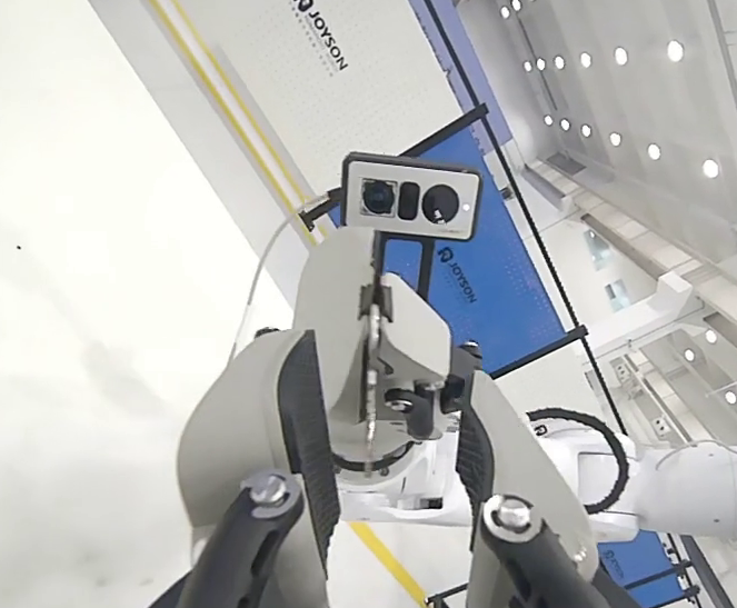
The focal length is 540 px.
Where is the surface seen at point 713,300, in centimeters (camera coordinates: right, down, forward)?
(512.2, -9.2, 757.3)

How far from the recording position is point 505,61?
9803 mm

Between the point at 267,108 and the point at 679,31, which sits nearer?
the point at 267,108

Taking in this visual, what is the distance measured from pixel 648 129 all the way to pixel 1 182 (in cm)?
1029.0

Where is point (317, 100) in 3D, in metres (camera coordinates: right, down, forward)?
(-0.263, -1.055, 2.992)

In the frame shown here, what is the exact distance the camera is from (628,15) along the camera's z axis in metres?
8.609

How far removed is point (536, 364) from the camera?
11.508ft

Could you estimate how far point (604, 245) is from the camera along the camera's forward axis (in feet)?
27.013

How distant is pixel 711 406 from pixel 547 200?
13.730ft

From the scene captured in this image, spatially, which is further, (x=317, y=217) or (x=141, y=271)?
(x=317, y=217)

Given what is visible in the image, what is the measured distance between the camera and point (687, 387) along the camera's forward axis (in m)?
7.323

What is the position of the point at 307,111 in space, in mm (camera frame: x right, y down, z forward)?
(-319, -1007, 3021)

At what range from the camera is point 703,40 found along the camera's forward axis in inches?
320.31

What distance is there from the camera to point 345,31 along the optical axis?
2834 mm

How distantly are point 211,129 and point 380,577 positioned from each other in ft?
7.143

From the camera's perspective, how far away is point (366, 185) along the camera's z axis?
0.259 metres

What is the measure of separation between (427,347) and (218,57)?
316.0cm

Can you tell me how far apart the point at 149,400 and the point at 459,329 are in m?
3.189

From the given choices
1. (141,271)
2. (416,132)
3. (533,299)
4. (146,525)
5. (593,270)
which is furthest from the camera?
(593,270)

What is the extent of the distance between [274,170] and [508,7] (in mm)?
8289

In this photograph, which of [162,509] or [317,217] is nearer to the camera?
[162,509]

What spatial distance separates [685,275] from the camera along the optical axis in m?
7.922

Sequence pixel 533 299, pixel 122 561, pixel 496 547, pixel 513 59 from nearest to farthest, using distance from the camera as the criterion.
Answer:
pixel 496 547 < pixel 122 561 < pixel 533 299 < pixel 513 59
